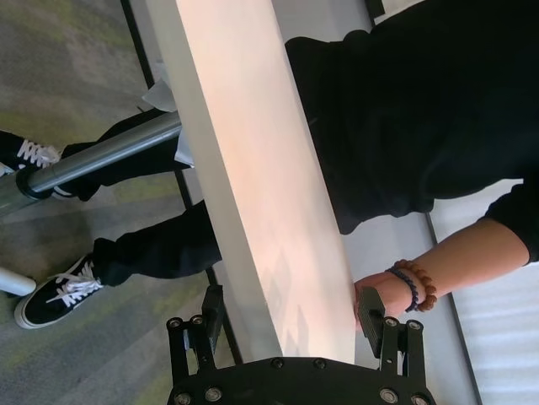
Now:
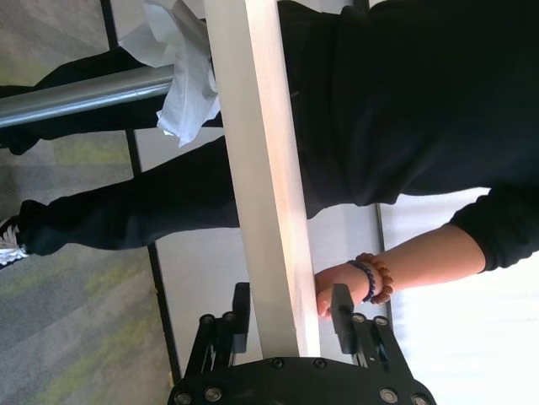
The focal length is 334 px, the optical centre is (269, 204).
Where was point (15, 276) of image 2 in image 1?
[95, 305]
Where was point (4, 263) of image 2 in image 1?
[85, 295]
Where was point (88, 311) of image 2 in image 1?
[160, 333]
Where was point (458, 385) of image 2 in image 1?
out of view
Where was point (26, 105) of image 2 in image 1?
[82, 160]
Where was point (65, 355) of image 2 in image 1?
[144, 374]
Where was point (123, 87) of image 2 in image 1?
[151, 133]
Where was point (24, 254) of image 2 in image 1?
[99, 285]
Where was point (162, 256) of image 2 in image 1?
[219, 275]
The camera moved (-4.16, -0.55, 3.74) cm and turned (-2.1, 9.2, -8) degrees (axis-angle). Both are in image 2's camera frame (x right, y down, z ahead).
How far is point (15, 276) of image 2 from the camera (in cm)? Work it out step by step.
In image 1: (95, 305)
Lens distortion: small
Corrected for the turn = (95, 305) rotated by (2.1, -9.2, 8) degrees = (9, 270)
Parallax in x = 9 − 15 = -6 px, too small to triangulate
Depth ≈ 86.2 cm
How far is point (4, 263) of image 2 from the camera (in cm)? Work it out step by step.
In image 1: (85, 295)
Lens distortion: small
Corrected for the turn = (85, 295) rotated by (2.1, -9.2, 8) degrees = (-2, 258)
Parallax in x = -2 − 4 = -6 px, too small to triangulate
Depth ≈ 76.3 cm
